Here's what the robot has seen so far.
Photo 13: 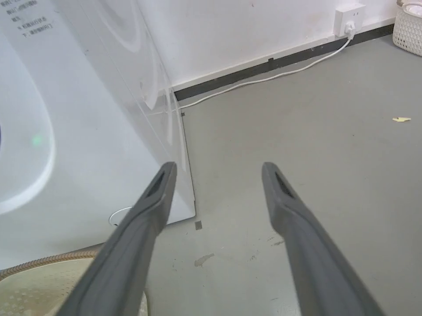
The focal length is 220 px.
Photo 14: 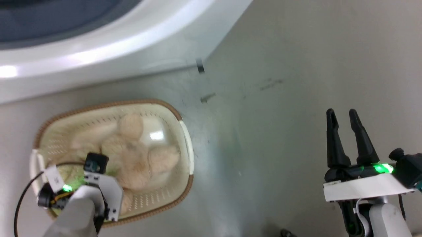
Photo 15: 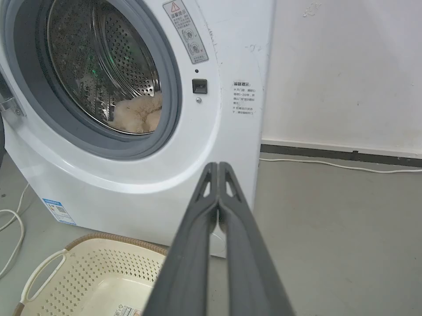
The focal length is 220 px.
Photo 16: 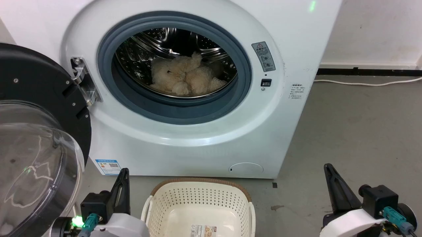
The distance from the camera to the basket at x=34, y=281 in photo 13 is 41.0 centimeters.
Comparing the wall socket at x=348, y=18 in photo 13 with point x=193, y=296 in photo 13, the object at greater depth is the wall socket at x=348, y=18 in photo 13.
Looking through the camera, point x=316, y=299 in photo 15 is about 51.0 centimeters away.
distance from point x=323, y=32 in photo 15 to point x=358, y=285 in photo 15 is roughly 73.4 centimeters
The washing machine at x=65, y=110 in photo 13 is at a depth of 25.1 centimeters.
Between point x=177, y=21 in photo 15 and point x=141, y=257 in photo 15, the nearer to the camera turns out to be point x=177, y=21 in photo 15.
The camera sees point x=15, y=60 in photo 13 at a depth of 21.9 centimeters.
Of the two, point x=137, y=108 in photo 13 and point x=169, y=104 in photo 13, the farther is point x=169, y=104 in photo 13.
